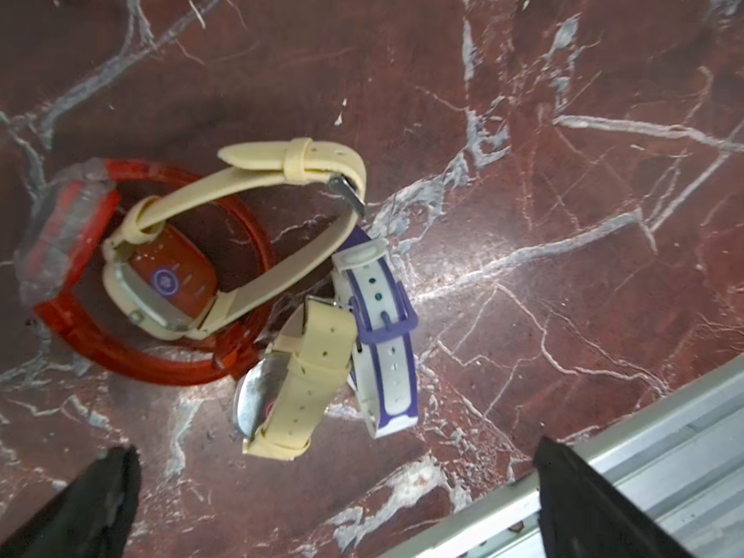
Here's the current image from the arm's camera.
To tow the translucent red watch at (73, 239) closer to the centre of the photo, which side of it should the rope be tied to, right or left? Answer: right
If the image is turned a quarter turn clockwise, does the round-cased watch at (306, 365) end up lower or higher than the cream watch at (164, 280)? Answer: lower
With left and right reversed by mistake, which of the round-cased watch at (306, 365) or the cream watch at (164, 280) would be picked as 'the one on the right'? Answer: the cream watch
Which side of the translucent red watch at (73, 239) do I put my fingers on to slide it closer to the gripper, left or right, in the camera view? Answer: left
If you slide a card upward over the picture from the bottom, which of the translucent red watch at (73, 239) or the purple-and-white watch at (379, 346) disappears later? Answer: the translucent red watch
